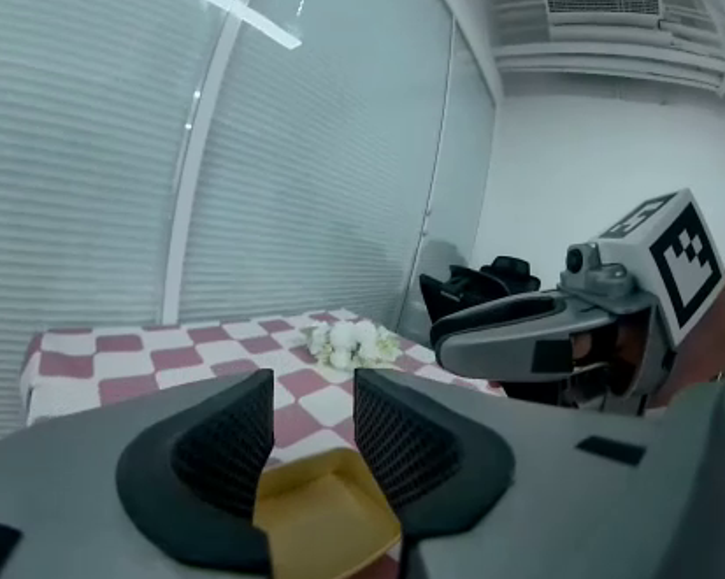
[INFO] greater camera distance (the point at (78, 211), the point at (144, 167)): the point at (144, 167)
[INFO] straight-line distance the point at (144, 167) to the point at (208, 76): 22.8cm
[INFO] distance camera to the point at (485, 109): 169.3cm
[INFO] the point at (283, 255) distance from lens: 69.9cm
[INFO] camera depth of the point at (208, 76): 35.9cm
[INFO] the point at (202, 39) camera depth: 32.3cm
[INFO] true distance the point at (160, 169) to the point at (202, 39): 29.5cm
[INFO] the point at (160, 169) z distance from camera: 38.0cm
